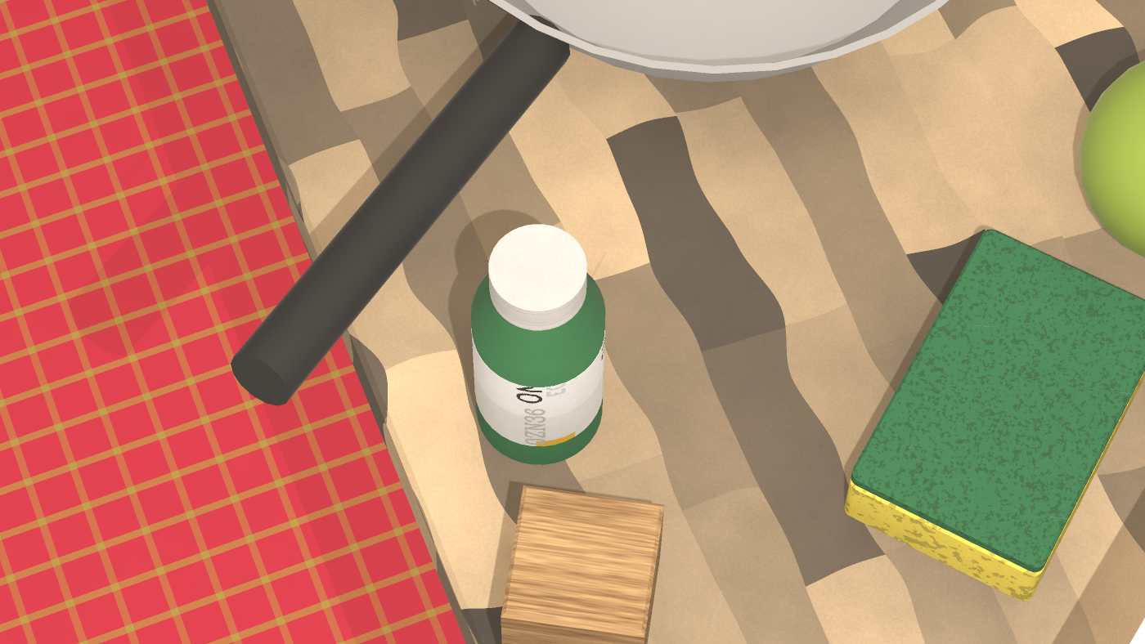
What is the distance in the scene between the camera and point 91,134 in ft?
6.300

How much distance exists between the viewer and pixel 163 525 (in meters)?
1.798

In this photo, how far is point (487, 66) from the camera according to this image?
1.003m

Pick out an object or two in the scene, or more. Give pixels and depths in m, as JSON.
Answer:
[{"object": "sponge", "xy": [1003, 415], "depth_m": 0.963}]

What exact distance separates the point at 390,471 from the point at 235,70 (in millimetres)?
754

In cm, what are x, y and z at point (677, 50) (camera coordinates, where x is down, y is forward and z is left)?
(-9.6, 105.7, -3.7)

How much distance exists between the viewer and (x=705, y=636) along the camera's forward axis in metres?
0.963

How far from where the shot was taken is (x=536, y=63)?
1.007 m

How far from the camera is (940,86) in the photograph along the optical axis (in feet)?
3.464

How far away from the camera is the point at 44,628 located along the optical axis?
5.802ft

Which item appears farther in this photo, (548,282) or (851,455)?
(851,455)

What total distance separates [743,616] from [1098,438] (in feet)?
0.418

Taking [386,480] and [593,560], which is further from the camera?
[386,480]

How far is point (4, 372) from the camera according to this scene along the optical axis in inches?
72.59

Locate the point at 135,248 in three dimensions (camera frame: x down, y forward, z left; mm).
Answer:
(-47, 1883, 275)

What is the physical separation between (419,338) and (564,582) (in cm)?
12.5

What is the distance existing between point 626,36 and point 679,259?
0.089 meters

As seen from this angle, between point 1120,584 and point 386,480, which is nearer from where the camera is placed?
point 1120,584
